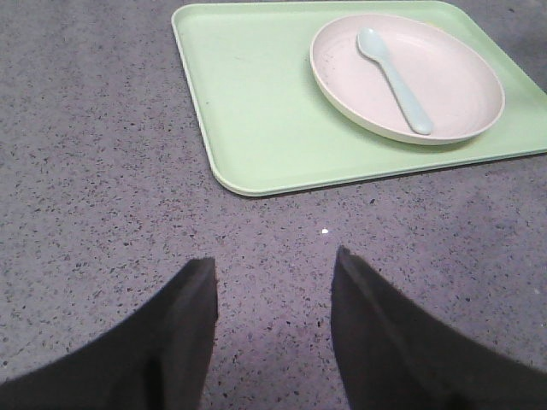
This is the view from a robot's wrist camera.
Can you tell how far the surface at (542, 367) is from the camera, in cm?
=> 28.0
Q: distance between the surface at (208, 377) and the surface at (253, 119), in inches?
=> 8.8
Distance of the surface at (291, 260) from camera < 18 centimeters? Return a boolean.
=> false
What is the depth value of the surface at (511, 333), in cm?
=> 29.2
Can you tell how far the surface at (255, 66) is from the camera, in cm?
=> 43.6
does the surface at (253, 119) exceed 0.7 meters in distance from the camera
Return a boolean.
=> false
